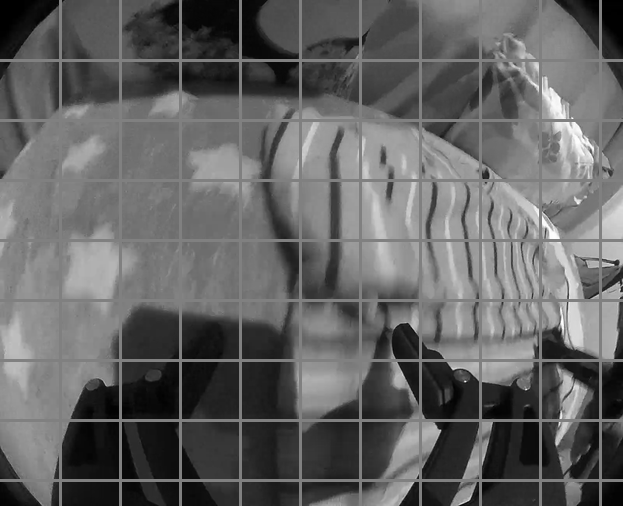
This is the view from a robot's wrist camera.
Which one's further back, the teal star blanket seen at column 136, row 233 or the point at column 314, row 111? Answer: Seen from the camera, of the teal star blanket seen at column 136, row 233 and the point at column 314, row 111 the further one is the point at column 314, row 111.
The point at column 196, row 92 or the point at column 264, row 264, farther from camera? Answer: Comparing the point at column 264, row 264 and the point at column 196, row 92, the more distant object is the point at column 196, row 92.
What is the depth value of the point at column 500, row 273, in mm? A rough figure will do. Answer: Seen from the camera, the point at column 500, row 273 lies at a depth of 178 millimeters.
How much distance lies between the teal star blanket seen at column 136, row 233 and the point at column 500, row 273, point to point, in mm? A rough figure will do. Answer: As the crow flies, the teal star blanket seen at column 136, row 233 to the point at column 500, row 273 is 300 millimeters.
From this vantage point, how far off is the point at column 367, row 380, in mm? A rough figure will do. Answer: Along the camera's viewing axis, the point at column 367, row 380 is 112 millimeters out.
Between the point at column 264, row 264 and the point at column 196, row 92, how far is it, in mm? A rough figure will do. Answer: The point at column 196, row 92 and the point at column 264, row 264 sit about 205 millimeters from each other.
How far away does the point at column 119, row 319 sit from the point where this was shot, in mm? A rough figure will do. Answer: The z-distance from the camera to the point at column 119, row 319 is 97 millimeters.
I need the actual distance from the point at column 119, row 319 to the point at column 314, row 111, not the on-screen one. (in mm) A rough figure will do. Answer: Straight-line distance, the point at column 119, row 319 to the point at column 314, row 111: 241 millimeters.
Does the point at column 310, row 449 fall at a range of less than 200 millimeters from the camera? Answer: yes
